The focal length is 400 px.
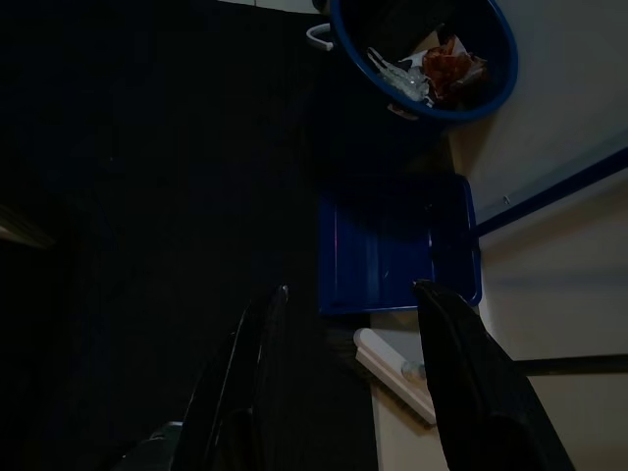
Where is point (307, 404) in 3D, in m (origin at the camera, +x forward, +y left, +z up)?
(0.713, 0.011, -0.312)

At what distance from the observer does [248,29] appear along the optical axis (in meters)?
0.935

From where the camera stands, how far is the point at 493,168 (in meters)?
0.733

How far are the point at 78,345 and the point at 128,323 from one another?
0.263 feet

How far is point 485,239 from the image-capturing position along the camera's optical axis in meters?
0.754

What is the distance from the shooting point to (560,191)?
0.537 m

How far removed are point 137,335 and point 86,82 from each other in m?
0.528

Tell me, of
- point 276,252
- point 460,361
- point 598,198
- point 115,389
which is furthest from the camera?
point 276,252

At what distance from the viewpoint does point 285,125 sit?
88.7cm

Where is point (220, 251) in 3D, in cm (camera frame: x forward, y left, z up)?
(76.6, 18.0, -4.1)

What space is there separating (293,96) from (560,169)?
569 millimetres

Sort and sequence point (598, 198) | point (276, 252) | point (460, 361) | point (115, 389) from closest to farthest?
point (460, 361)
point (598, 198)
point (115, 389)
point (276, 252)

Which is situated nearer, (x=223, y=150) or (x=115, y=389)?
(x=115, y=389)

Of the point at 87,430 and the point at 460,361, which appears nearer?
the point at 460,361

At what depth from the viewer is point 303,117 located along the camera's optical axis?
2.968 ft

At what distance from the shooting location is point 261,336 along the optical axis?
83 millimetres

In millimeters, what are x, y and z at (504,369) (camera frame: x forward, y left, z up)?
(74, -35, -26)

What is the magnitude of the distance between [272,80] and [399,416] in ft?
2.480

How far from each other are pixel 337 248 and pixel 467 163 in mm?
317

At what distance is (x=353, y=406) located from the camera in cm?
73.3

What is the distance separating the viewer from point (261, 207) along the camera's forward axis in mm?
817

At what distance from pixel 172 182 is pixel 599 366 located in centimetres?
72.8

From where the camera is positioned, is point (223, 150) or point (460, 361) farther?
point (223, 150)
